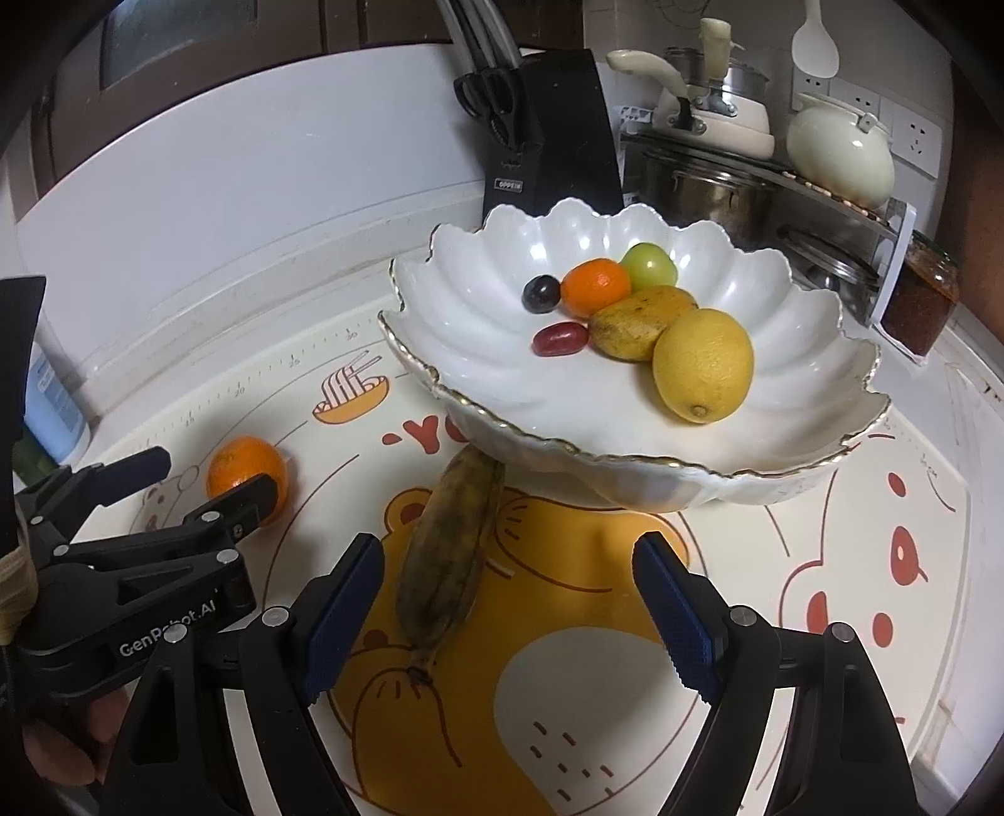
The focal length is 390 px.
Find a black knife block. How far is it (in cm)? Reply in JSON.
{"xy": [552, 135], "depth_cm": 28.7}
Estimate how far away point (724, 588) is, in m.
0.138
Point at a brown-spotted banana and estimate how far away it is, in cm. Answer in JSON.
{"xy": [451, 555], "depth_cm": 13.1}
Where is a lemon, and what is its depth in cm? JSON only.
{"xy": [703, 364], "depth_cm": 15.8}
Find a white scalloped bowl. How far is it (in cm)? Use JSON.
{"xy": [477, 282], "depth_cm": 25.4}
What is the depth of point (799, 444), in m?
0.155
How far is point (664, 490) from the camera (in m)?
0.105
